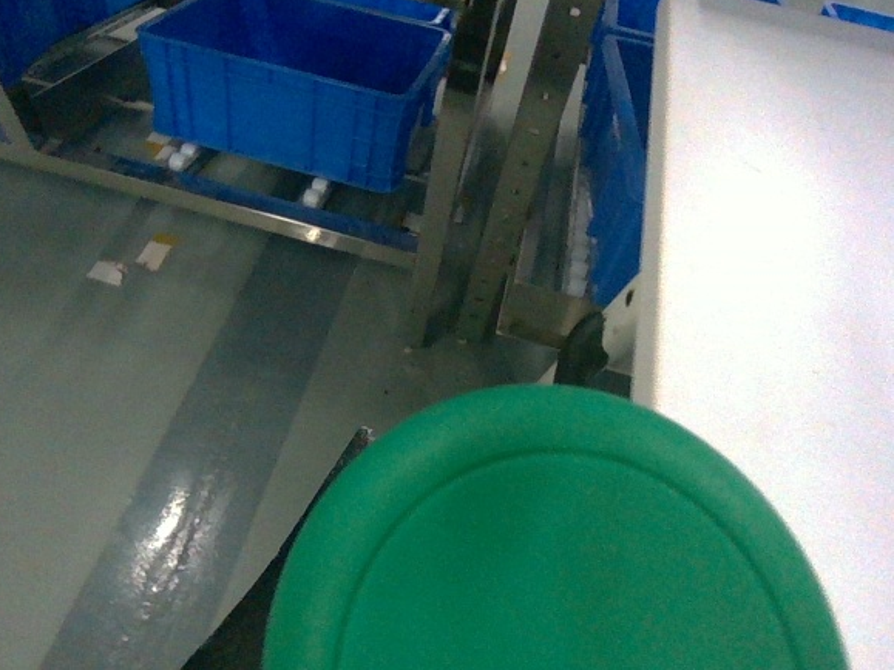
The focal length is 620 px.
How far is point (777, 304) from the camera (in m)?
0.302
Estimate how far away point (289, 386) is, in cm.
107.3
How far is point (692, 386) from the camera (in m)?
0.271
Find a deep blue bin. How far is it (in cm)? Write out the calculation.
Position in the image: (304, 84)
Edges: (140, 40), (418, 113)
Size in the image = sqrt((418 - 140)^2 + (113 - 40)^2) = 287 px
Real size ≈ 42.9 cm
Depth = focal length * real size / size in the image = 620 * 42.9 / 287 = 92.7 cm
